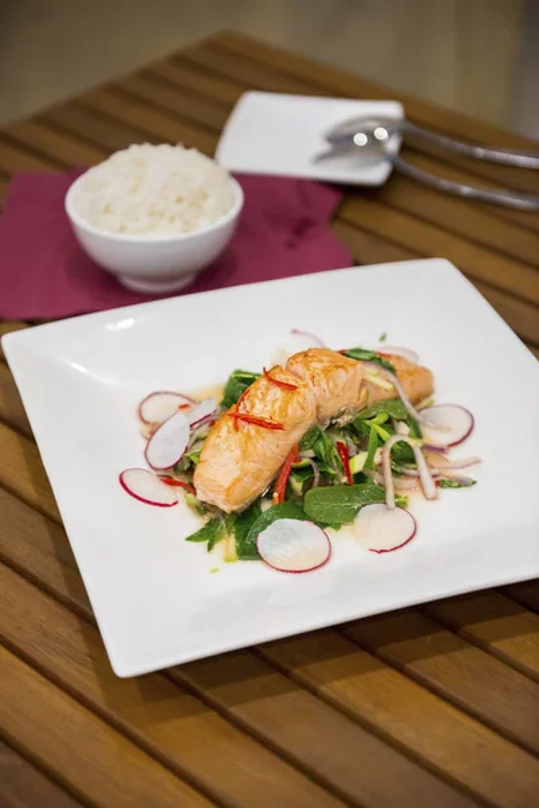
Checking: how far is the white bowl of rice located at (x=155, y=214) from my camera right now?
=> 1.025 m.
how far away is the sliced radish located at (x=294, y=546) from the camera in this shot
=> 0.817 m.
Find the depth of the white ceramic bowl located at (x=155, y=249).
=> 1.003 m.
Find the distance between the white square plate located at (x=298, y=136) and the camera.
=> 1.227 m.
The grilled salmon fillet located at (x=295, y=415) is how far from the camera?
=> 0.857 m.
